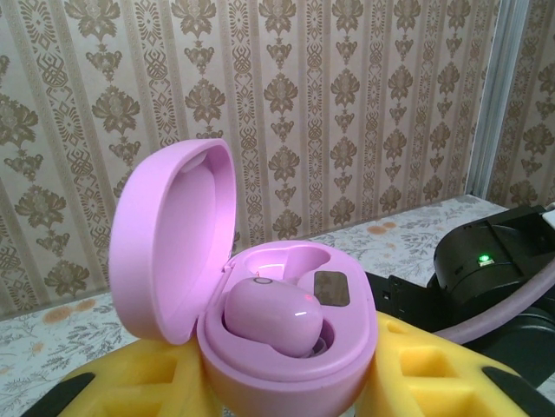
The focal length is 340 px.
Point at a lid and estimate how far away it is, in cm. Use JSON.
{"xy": [174, 221], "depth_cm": 8.1}
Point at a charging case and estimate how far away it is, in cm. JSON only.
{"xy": [174, 273], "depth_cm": 7.9}
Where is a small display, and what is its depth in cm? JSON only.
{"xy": [330, 284], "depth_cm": 8.4}
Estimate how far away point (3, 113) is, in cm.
47.3
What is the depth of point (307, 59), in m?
0.623
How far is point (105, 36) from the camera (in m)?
0.488
